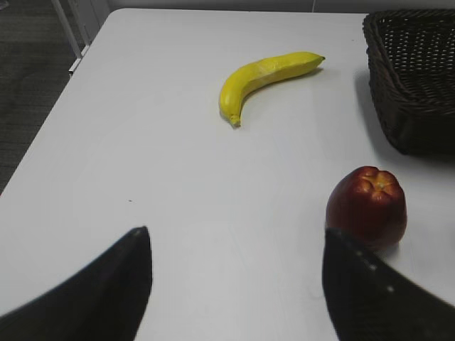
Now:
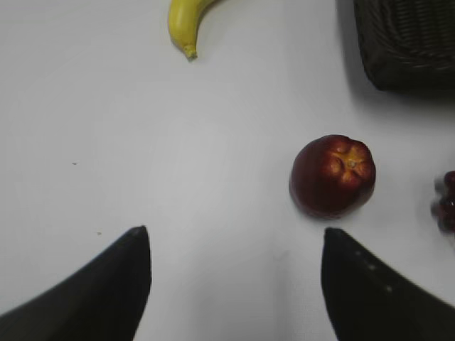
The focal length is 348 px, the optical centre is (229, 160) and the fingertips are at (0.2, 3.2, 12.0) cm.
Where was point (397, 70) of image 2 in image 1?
[412, 123]
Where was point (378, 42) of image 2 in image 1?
[393, 98]
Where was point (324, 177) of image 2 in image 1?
[356, 197]
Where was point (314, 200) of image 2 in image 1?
[349, 223]
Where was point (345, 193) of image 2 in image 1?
[377, 212]
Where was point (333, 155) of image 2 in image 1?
[362, 178]
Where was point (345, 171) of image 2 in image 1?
[374, 190]
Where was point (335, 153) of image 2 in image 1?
[364, 177]
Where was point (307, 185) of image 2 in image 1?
[341, 208]
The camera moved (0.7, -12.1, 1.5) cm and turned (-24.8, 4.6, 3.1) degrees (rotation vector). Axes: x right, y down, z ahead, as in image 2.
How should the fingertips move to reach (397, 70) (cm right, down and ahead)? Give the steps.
Same point in image 1: (412, 123)
Lens distortion: small
Corrected for the turn = (412, 123) rotated by (24.8, -4.6, -3.1) degrees = (396, -54)
Shift in y = -54 - 70 = -124 px
Pixels from centre = -54 - 160 = -214 px
Depth = (focal length * move down - pixels from centre * move ahead) / shift = (348 * (-12.1) - (-214) * 1.5) / (-124) = (-4210.8 - (-321)) / (-124) = -3889.8 / (-124) = 31.4 cm
Right of the camera ≈ 15.0 cm
Down from the camera ≈ -8.0 cm
Offset = (right, down, depth) - fingertips = (15.0, -8.0, 31.4) - (0.2, 3.2, 12.0) = (14.8, -11.2, 19.4) cm
Would closing now pinch that exact spot? no
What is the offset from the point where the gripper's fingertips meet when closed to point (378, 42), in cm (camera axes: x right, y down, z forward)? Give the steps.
Same point in image 1: (393, 98)
Lens distortion: small
Corrected for the turn = (393, 98) rotated by (24.8, -4.6, -3.1) degrees = (380, -87)
Shift in y = -87 - 42 = -129 px
Pixels from centre = -87 - 160 = -247 px
Depth = (focal length * move down - pixels from centre * move ahead) / shift = (348 * (-12.1) - (-247) * 1.5) / (-129) = (-4210.8 - (-370.5)) / (-129) = -3840.3 / (-129) = 29.8 cm
Right of the camera ≈ 12.6 cm
Down from the camera ≈ -10.0 cm
Offset = (right, down, depth) - fingertips = (12.6, -10.0, 29.8) - (0.2, 3.2, 12.0) = (12.4, -13.2, 17.8) cm
Would closing now pinch that exact spot? no
